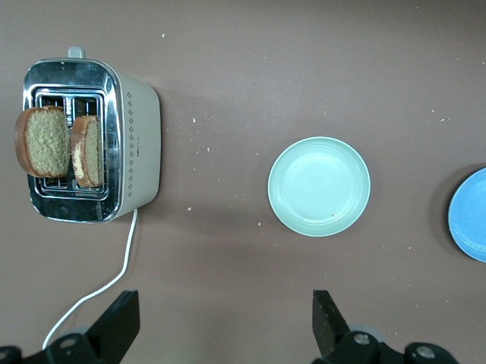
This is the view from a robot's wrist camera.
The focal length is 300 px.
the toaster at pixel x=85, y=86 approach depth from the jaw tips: 27.5cm
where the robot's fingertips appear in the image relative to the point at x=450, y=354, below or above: above
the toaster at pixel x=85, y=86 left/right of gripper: left
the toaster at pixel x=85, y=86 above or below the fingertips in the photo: above
